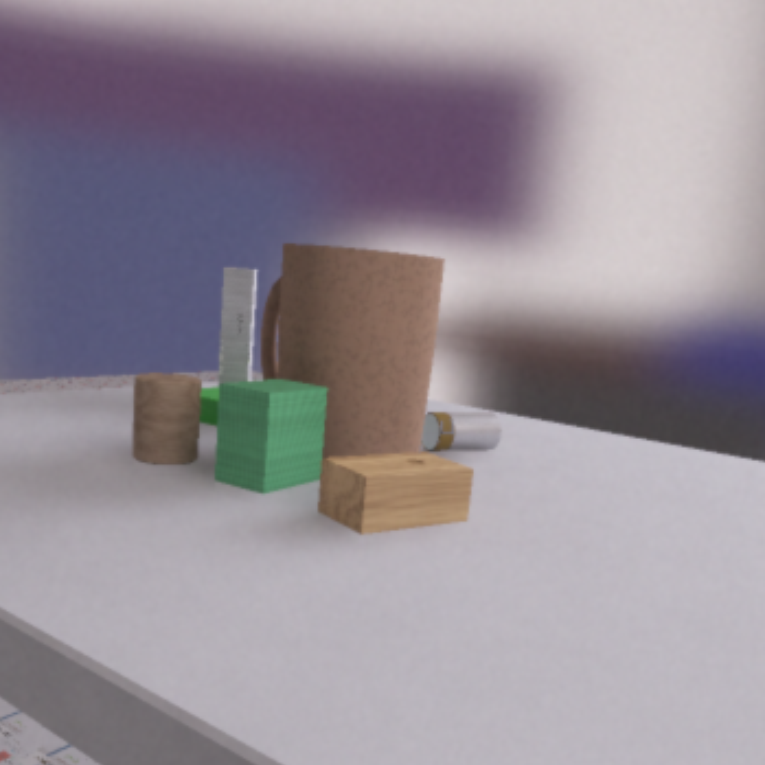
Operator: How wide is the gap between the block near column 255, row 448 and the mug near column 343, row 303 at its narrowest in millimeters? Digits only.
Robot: 8
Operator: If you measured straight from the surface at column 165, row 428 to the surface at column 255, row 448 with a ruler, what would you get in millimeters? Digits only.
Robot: 64
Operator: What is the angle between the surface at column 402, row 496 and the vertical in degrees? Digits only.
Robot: 0
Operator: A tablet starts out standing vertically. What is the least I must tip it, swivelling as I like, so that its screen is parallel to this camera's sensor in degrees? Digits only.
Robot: 7
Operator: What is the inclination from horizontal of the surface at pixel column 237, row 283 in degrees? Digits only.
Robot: 90
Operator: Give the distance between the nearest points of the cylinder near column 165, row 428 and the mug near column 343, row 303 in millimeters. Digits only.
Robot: 44
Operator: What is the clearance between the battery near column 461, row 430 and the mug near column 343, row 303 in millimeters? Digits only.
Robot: 26
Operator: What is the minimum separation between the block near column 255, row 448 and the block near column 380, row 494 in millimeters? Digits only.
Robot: 36
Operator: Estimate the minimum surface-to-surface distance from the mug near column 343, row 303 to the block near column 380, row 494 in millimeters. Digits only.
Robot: 47
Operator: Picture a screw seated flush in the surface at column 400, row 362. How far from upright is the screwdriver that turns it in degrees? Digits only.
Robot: 88
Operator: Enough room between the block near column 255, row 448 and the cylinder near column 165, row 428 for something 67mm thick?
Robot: No.
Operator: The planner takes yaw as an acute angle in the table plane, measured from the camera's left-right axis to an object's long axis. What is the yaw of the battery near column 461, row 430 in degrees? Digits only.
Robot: 29
